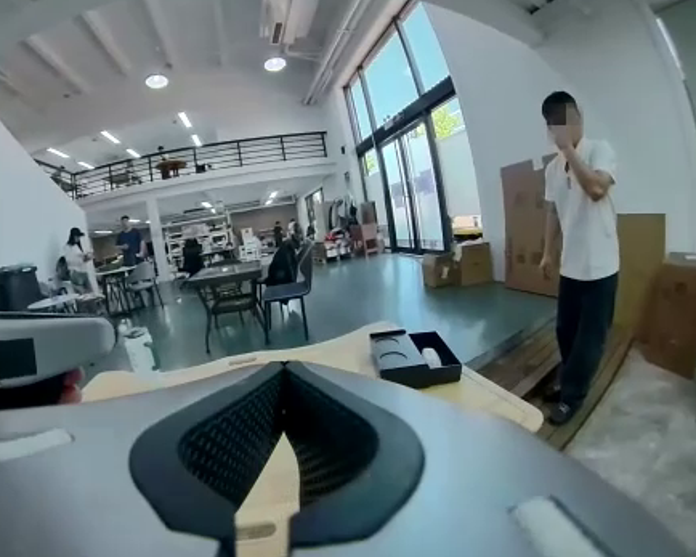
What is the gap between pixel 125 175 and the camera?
4280mm

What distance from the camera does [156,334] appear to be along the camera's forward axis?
7.030ft

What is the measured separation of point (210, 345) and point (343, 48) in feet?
19.066

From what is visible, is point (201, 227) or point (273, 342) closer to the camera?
point (273, 342)

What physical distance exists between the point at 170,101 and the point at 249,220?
13.450 feet

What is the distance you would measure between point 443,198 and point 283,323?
3.035 m

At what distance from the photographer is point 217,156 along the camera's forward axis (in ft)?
16.991

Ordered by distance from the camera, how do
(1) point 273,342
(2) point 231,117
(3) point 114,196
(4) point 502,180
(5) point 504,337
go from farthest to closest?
1. (2) point 231,117
2. (3) point 114,196
3. (4) point 502,180
4. (1) point 273,342
5. (5) point 504,337

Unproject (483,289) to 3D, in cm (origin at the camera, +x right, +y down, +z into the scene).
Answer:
(146.2, 14.2, 258.5)

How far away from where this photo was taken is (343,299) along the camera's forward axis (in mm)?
2892

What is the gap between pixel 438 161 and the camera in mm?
3540

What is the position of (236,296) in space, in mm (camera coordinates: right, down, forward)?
(-1049, 188, 2158)

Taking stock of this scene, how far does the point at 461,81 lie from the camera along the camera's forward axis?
2330 millimetres

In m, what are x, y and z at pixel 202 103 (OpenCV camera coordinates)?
(-3.533, -4.471, 4.495)

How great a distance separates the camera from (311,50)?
13.635 feet

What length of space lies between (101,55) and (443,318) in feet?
26.797

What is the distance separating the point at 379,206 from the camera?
17.038 ft

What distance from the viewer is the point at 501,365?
57.53 inches

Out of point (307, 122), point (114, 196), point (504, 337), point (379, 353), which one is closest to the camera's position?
point (379, 353)

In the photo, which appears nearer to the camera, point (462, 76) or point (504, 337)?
point (504, 337)

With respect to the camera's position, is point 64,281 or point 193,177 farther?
point 193,177

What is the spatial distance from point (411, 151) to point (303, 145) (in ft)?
10.444

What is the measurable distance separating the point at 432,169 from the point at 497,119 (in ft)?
5.071
